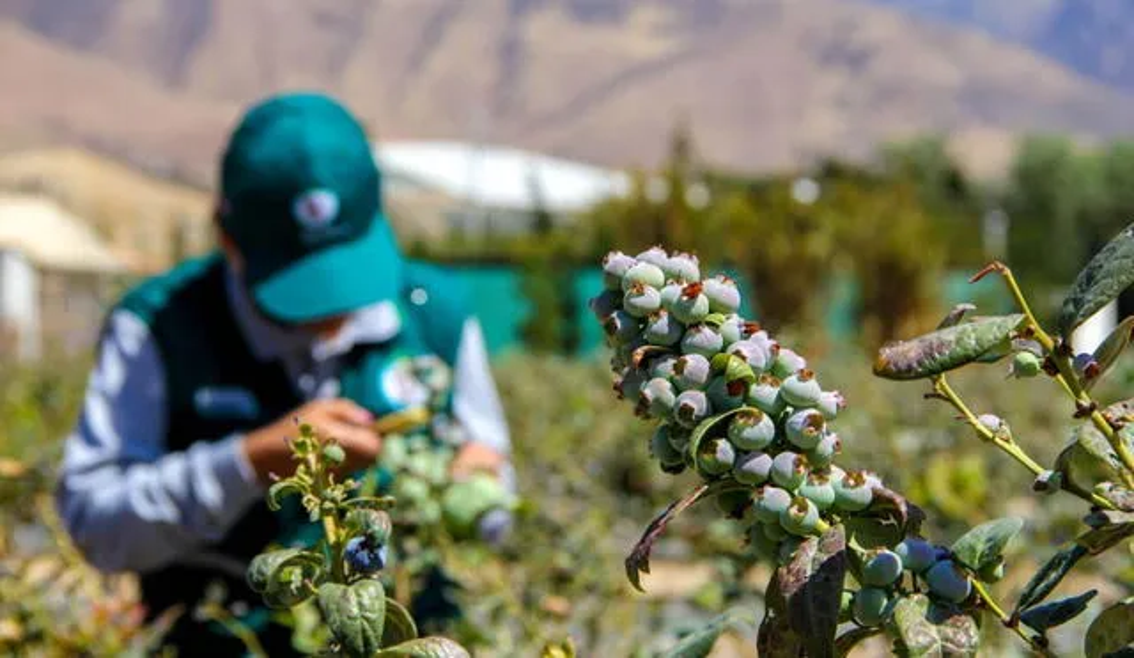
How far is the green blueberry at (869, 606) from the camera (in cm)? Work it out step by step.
Edge pixels: (871, 587), (871, 626)
Actual size ~ 2.1 cm
Size in the image = 626 - 587 = 39 px
Focal length ~ 3290 px
Depth = focal length * actual size / size in the image = 3290 * 2.1 / 39 = 177.2 cm
